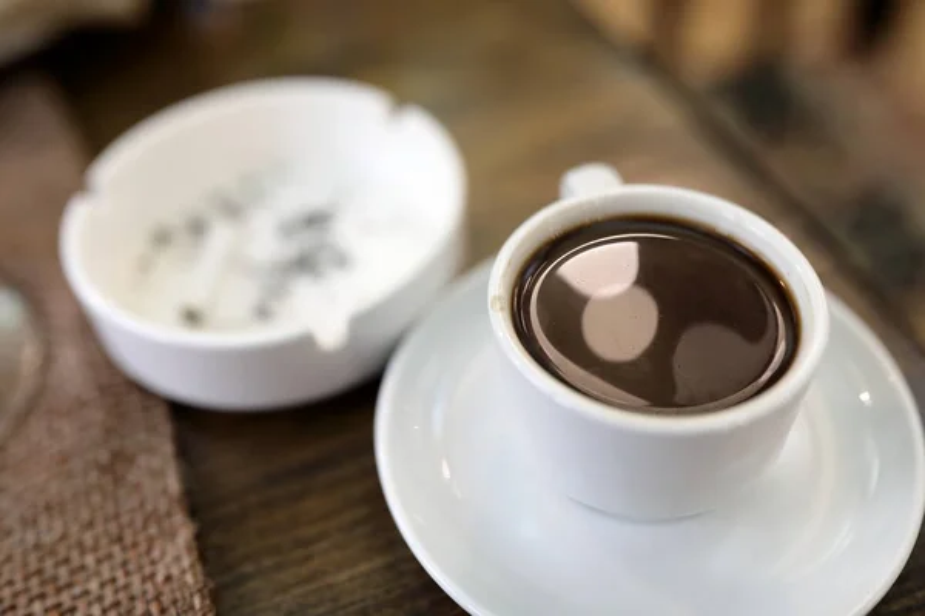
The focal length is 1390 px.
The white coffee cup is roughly 2.8 in across.
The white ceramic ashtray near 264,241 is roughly 4.4 in across.
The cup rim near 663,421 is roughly 2.6 in across.
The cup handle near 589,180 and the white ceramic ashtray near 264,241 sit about 4.3 in from each other.
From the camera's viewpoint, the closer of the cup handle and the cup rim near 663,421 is the cup rim.
